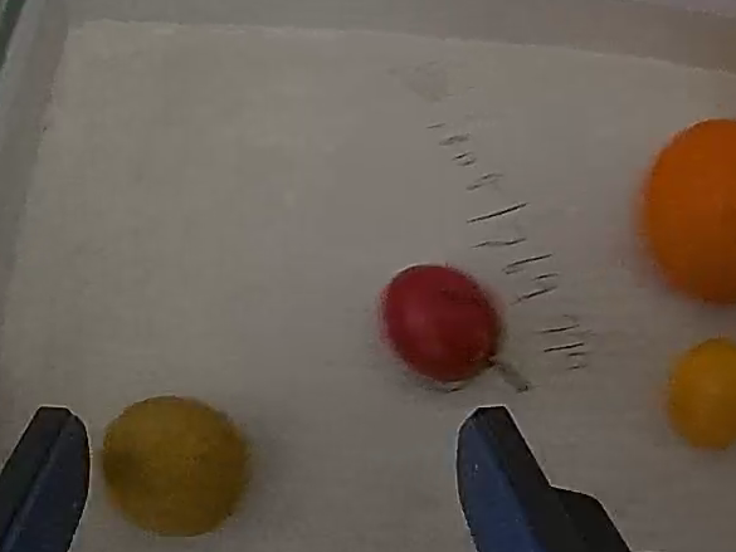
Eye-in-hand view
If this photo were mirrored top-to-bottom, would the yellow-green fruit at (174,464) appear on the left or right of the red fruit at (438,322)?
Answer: Left.
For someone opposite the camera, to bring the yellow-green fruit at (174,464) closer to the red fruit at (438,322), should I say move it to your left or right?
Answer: Left.
